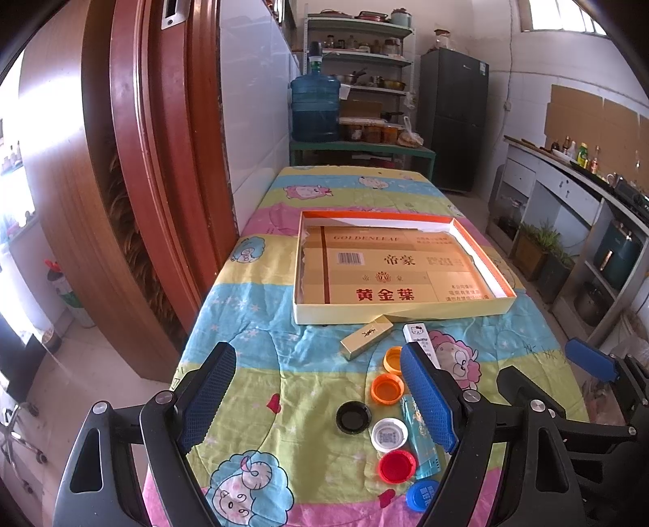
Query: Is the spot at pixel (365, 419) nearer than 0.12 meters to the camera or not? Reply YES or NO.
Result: NO
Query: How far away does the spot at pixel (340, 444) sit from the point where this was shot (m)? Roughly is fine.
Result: 0.18
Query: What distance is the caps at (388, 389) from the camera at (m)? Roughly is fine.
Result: 0.21
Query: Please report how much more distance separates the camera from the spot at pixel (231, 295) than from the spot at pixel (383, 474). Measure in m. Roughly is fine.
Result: 0.17
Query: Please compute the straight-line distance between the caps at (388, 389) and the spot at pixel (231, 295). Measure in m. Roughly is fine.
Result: 0.22
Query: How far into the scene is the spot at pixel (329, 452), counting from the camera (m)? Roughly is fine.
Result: 0.17
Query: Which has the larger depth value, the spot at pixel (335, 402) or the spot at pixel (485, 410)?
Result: spot at pixel (335, 402)
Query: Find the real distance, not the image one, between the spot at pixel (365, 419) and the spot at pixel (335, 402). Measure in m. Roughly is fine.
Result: 0.03
